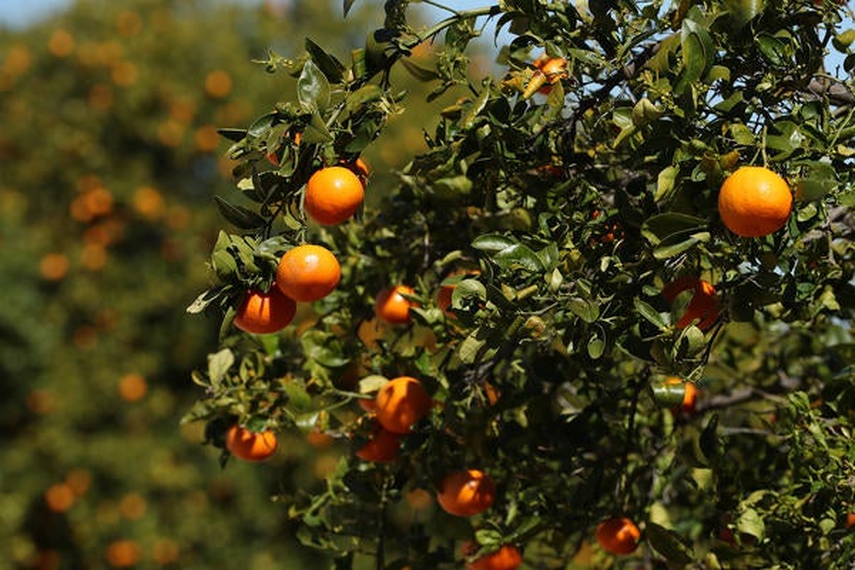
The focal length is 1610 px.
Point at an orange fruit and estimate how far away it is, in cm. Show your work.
Pixel: (754, 201)
Edges: (718, 207), (791, 195)
Size in pixels = √((791 - 718)² + (207 - 195)²) = 74 px
Real size ≈ 6.8 cm
Depth = focal length · real size / size in pixels = 1610 · 6.8 / 74 = 147.9 cm
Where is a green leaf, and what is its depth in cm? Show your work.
Pixel: (694, 53)
Edges: (681, 91), (697, 23)
Size in pixels = √((697 - 681)² + (91 - 23)²) = 70 px
Real size ≈ 6.6 cm
Depth = focal length · real size / size in pixels = 1610 · 6.6 / 70 = 151.8 cm
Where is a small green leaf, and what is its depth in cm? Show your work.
Pixel: (240, 215)
Edges: (214, 200), (262, 227)
Size in pixels = √((262 - 214)² + (227 - 200)²) = 55 px
Real size ≈ 5.7 cm
Depth = focal length · real size / size in pixels = 1610 · 5.7 / 55 = 166.9 cm
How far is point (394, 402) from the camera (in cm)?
188.1
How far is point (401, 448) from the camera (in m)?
1.96
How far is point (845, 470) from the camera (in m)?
1.76
